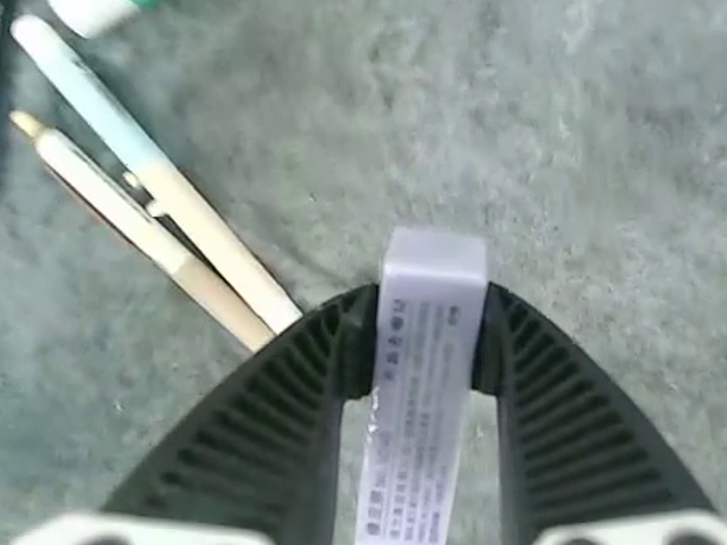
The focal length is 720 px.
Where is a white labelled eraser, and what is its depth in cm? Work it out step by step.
Position in the image: (415, 431)
Endpoints: (372, 398), (464, 408)
Apparent size = √((464 - 372)² + (408 - 398)²) = 93 px
Physical size ≈ 1.6 cm
Distance = focal length · physical size / apparent size = 720 · 1.6 / 93 = 12.4 cm
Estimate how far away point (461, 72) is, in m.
0.253
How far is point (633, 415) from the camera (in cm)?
9.7
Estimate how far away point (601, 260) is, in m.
0.254
